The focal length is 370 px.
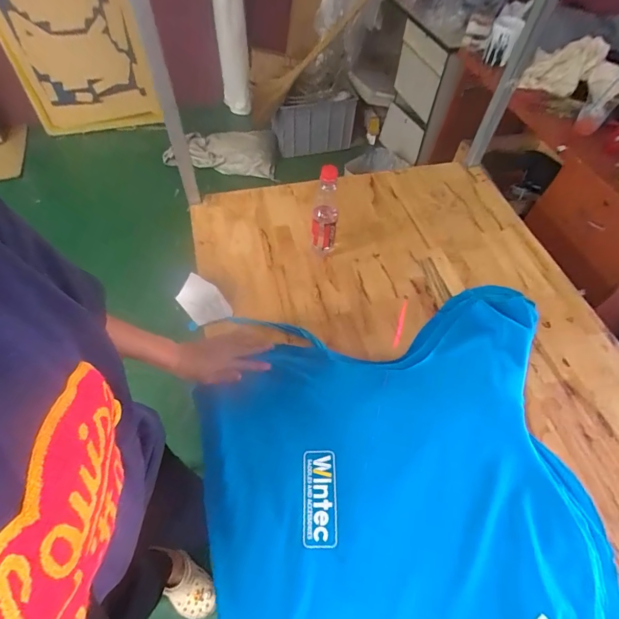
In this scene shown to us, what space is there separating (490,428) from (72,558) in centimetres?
60.6

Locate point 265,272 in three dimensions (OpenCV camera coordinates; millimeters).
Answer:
(-98, -83, 836)

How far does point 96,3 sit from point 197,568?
279.2cm

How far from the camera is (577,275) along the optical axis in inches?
53.94

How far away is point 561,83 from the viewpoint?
1582mm

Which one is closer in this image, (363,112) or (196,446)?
(196,446)

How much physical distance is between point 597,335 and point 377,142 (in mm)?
2121

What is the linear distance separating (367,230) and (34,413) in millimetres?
777

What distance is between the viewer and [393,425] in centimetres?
62.9

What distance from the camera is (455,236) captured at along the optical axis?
100.3 cm

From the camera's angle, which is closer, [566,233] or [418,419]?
[418,419]

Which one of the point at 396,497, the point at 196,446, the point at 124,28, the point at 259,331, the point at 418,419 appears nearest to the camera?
the point at 396,497

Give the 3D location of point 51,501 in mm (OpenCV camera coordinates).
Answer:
(-175, 130, 254)

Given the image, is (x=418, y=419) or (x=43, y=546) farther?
(x=418, y=419)

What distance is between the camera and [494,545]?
0.542m

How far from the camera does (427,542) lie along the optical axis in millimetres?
539

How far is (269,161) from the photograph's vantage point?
7.161ft

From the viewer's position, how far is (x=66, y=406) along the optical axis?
0.879 feet

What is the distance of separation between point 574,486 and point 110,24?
113.18 inches

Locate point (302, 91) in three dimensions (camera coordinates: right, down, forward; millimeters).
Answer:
(-37, -1187, 2034)

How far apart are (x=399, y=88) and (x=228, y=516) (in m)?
2.412

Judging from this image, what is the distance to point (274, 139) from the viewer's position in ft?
7.742

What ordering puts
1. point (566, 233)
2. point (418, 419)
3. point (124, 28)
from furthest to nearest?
point (124, 28) > point (566, 233) > point (418, 419)
